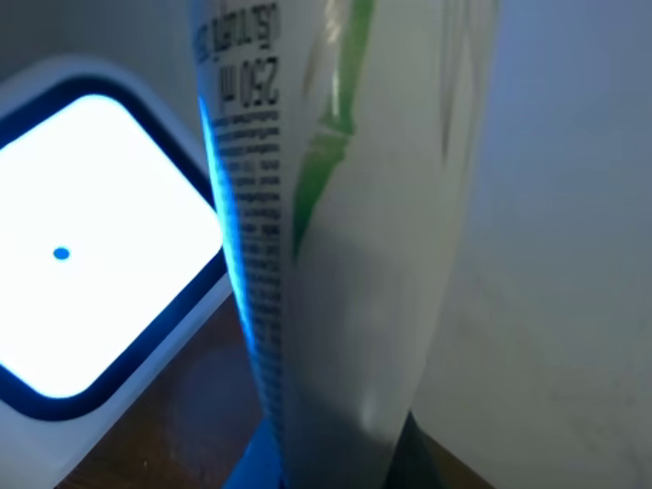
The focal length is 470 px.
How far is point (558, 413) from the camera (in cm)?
31.1
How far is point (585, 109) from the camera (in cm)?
15.8
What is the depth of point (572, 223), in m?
0.194
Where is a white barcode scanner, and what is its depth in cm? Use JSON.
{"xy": [53, 283], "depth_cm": 13.1}
